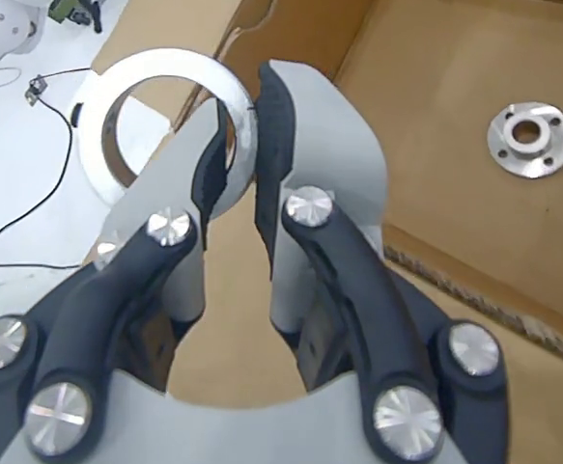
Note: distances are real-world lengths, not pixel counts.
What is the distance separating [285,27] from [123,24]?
147 millimetres

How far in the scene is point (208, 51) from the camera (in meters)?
0.320

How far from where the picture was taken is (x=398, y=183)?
1.311 feet

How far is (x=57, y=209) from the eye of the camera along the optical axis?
165.2 centimetres

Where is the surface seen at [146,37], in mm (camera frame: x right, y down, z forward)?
(-116, -158, 352)

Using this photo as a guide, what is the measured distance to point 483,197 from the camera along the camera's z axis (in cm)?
36.4

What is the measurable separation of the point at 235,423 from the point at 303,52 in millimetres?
364

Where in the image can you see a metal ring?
[162,63]

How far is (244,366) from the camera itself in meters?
0.257

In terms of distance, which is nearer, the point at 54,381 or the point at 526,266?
the point at 54,381

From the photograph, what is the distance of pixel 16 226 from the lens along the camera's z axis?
1.742 m

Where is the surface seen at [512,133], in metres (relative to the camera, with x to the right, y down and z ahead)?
(0.172, -0.071, 0.344)

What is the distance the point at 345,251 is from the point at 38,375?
0.162ft

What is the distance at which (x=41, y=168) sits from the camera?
175.5 cm

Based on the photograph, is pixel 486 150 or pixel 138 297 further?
pixel 486 150

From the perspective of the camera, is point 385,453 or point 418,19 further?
point 418,19

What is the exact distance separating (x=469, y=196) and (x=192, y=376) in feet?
0.791

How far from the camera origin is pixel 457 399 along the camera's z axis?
74mm
